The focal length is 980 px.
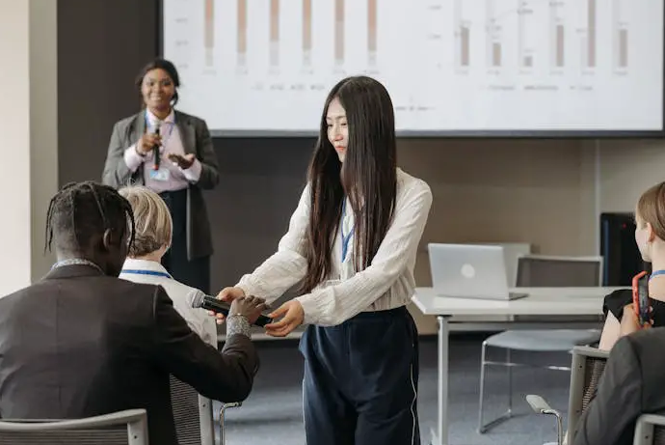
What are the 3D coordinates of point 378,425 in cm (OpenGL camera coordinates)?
(12, -51, -249)

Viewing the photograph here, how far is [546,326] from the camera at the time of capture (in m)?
5.05

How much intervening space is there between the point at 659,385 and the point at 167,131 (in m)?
3.47

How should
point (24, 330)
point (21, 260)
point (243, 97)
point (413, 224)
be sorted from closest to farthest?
point (24, 330), point (413, 224), point (21, 260), point (243, 97)

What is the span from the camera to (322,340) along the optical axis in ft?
8.31

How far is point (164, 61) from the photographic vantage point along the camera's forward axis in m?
4.72

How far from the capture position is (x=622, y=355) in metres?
1.73

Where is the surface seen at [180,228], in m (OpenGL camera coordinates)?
(-0.75, -0.03, -4.88)

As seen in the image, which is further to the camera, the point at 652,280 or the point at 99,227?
the point at 652,280

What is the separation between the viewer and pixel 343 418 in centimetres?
255

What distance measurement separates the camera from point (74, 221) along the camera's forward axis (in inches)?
75.1

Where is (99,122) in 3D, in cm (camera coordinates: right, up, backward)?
(-146, 63, -618)

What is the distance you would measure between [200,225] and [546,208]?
8.74ft

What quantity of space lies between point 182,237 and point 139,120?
0.62m

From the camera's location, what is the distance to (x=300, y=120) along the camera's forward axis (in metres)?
5.71

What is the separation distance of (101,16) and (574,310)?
3639 mm

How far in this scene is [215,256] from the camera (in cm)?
636

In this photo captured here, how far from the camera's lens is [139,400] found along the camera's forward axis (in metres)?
1.89

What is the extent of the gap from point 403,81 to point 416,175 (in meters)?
0.95

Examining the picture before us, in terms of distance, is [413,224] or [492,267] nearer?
[413,224]

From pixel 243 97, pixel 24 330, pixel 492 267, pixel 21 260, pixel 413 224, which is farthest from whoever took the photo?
pixel 243 97

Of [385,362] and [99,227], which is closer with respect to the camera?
[99,227]

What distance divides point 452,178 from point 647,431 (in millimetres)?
4832
